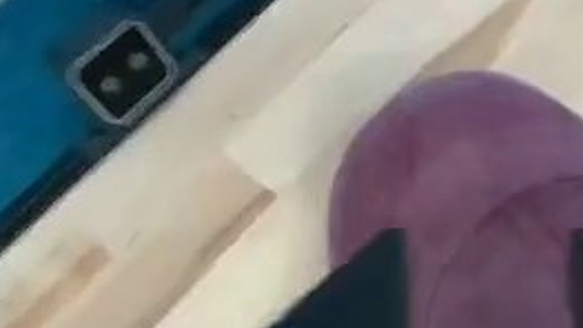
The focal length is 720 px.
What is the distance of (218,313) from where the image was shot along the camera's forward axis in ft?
1.075

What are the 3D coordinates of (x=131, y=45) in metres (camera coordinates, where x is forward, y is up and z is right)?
(0.380, 0.060, -0.077)

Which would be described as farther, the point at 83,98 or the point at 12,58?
the point at 12,58

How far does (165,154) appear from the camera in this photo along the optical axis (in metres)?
0.388

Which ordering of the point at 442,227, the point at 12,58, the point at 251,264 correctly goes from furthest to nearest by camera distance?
1. the point at 12,58
2. the point at 251,264
3. the point at 442,227

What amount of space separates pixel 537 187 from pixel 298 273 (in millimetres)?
119

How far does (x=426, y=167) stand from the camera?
10.99 inches

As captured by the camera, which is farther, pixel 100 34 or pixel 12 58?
pixel 12 58

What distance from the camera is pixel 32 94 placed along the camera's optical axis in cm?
56.1

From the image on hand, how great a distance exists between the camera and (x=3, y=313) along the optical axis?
36.7cm

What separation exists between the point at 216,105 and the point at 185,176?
0.044 meters

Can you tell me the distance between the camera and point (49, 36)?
1.905ft

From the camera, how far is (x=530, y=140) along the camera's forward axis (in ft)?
0.884

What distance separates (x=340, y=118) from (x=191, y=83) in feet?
0.303

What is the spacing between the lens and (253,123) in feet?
1.246

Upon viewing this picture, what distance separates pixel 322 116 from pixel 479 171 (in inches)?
4.68

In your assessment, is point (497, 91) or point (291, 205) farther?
point (291, 205)

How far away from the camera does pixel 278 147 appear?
1.201 ft

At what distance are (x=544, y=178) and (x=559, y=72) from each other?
0.102 m

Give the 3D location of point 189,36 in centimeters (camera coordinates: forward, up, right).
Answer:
(40.4, 6.9, -5.3)

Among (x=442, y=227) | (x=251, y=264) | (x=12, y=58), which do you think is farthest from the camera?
(x=12, y=58)

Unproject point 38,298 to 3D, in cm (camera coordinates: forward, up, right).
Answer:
(36.5, -6.2, -11.4)

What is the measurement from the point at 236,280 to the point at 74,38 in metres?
0.143
